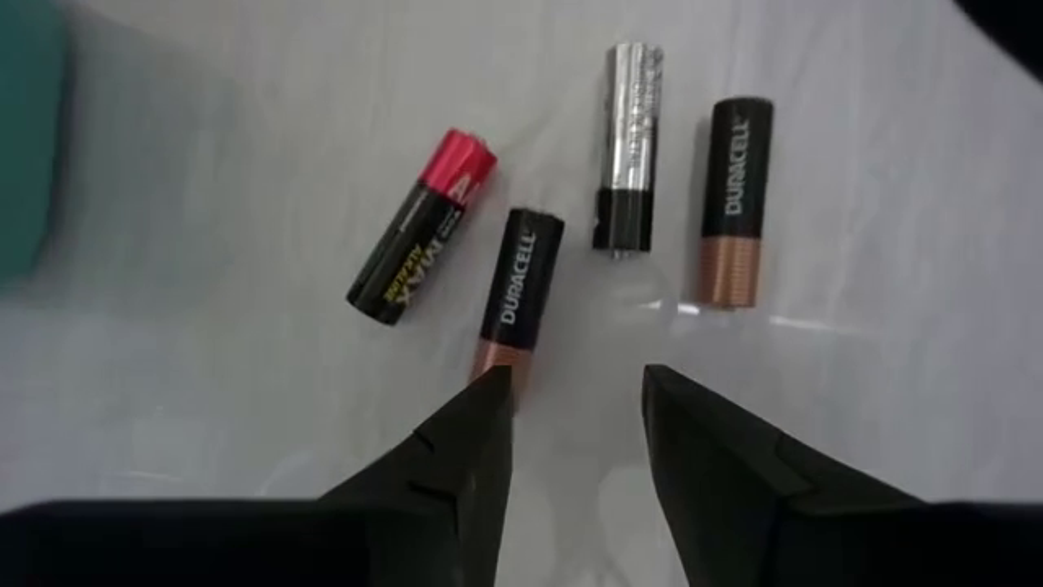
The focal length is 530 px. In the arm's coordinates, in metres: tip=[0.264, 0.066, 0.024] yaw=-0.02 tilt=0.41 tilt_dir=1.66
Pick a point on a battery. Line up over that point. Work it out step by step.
Battery: at (462, 163)
Where the gripper would land: (570, 378)
Gap right in the picture ≈ -0.026 m
Gap up in the picture ≈ 0.051 m
Picture right, in the arm's axes = (cos(yaw), sin(yaw)) = (cos(-0.02), sin(-0.02)) = (1.000, -0.020)
Picture up, in the arm's axes = (-sin(yaw), cos(yaw)) = (0.020, 1.000)
Move = gap right × picture right + gap up × picture up = -0.026 × (1.000, -0.020) + 0.051 × (0.020, 1.000) = (-0.025, 0.052) m
New position = tip + move = (0.264, 0.066) + (-0.025, 0.052) = (0.239, 0.118) m
Distance to move = √((-0.025)² + 0.052²) = 0.058 m
Lined up to begin with (within 0.02 m)? 0.058 ≥ 0.02, so no
